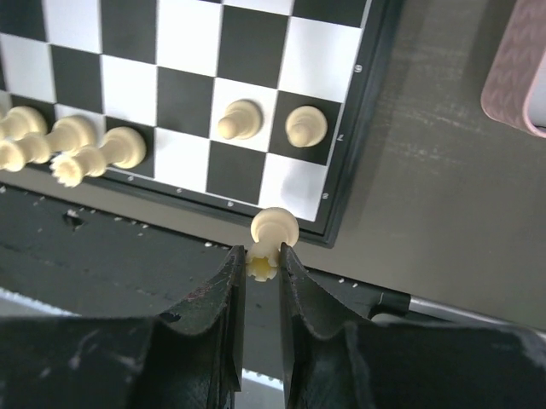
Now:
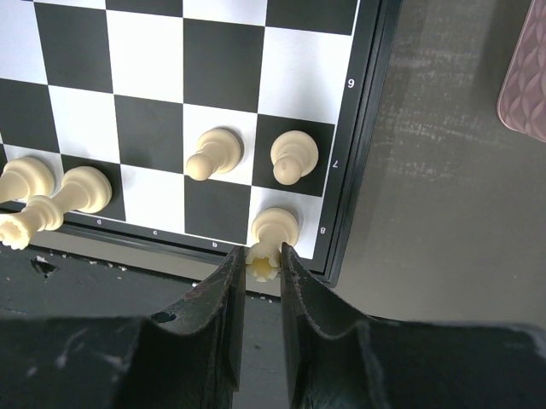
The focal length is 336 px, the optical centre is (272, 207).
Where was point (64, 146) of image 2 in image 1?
[108, 109]
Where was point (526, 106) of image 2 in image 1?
[501, 97]
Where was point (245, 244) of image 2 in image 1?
[256, 208]
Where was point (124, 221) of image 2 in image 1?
[153, 178]
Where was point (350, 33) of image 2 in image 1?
[359, 26]
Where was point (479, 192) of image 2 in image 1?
[462, 173]
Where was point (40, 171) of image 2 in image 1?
[86, 129]
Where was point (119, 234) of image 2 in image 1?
[147, 190]
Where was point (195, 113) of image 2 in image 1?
[225, 86]
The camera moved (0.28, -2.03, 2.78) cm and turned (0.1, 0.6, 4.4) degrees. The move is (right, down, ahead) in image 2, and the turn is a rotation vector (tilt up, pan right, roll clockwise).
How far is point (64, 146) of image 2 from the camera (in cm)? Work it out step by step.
Same point in image 1: (108, 109)
Lens distortion: small
Without the rotation = (108, 109) rotated by (-0.1, -0.6, -4.4) degrees = (97, 122)
Disparity in x = 97 - 64 = 33 px
Pixels from centre = 97 - 272 = -175 px
Depth = (focal length × move right - pixels from centre × move ahead) / disparity = (336 × 0.28 - (-175) × 2.78) / 33 = (94.08 - (-486.5)) / 33 = 580.58 / 33 = 17.6 cm
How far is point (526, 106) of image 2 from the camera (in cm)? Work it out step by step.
Same point in image 1: (501, 97)
Lens distortion: small
Without the rotation = (501, 97) rotated by (-0.1, -0.6, -4.4) degrees = (487, 81)
Disparity in x = 487 - 526 = -39 px
Pixels from centre = 487 - 272 = 215 px
Depth = (focal length × move right - pixels from centre × move ahead) / disparity = (336 × 0.28 - 215 × 2.78) / (-39) = (94.08 - 597.7) / (-39) = -503.62 / (-39) = 12.9 cm
